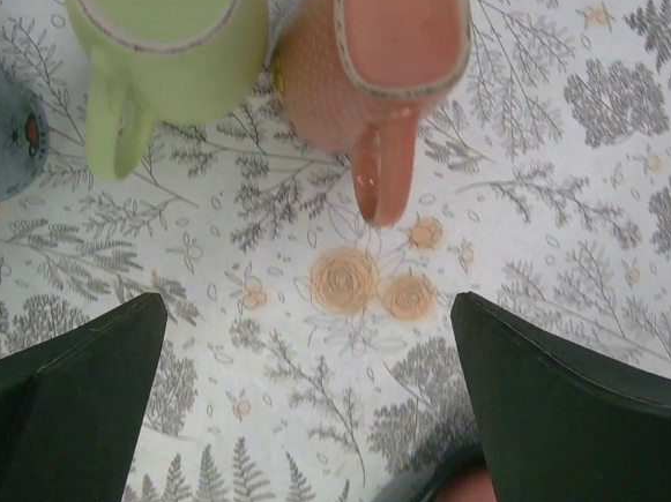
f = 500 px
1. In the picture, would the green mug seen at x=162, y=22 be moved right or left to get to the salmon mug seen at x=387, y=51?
Right
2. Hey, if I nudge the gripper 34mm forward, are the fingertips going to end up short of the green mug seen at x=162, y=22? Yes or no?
Yes
